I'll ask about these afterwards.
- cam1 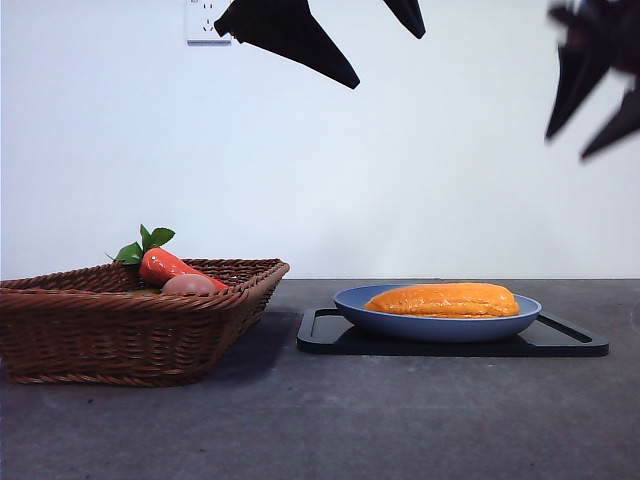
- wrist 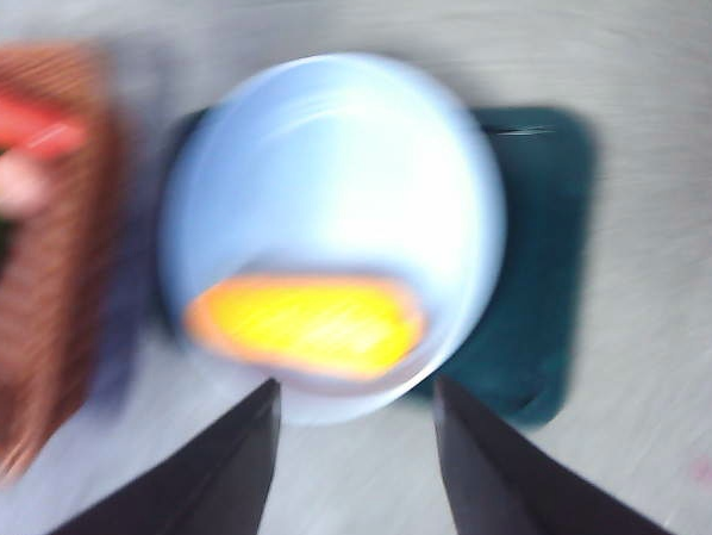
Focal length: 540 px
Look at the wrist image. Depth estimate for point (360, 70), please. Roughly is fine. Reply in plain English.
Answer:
11 in.
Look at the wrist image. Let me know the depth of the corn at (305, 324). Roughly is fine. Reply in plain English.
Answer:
Approximately 11 in.
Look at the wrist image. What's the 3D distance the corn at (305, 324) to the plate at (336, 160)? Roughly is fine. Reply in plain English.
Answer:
About 4 in apart.
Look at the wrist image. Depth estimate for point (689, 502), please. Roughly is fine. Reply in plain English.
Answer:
Looks like 9 in.
